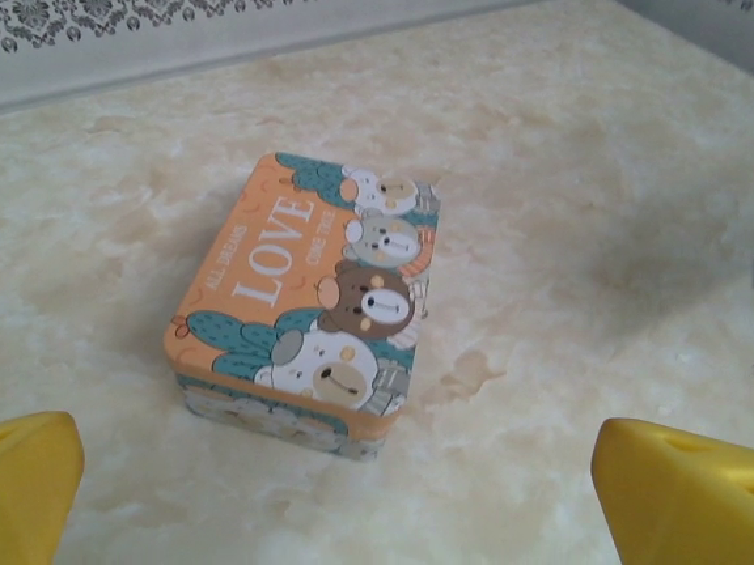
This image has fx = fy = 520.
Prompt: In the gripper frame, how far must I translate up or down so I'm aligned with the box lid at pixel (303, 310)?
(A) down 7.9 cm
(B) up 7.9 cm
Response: (A)

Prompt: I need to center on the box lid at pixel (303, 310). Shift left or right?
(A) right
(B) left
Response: (B)

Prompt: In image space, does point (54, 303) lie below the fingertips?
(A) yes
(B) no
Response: (B)

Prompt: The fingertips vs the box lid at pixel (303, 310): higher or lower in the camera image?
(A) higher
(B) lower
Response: (B)

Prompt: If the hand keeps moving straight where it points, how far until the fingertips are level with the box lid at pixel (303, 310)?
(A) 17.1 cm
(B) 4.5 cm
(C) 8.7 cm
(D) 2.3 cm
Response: (A)

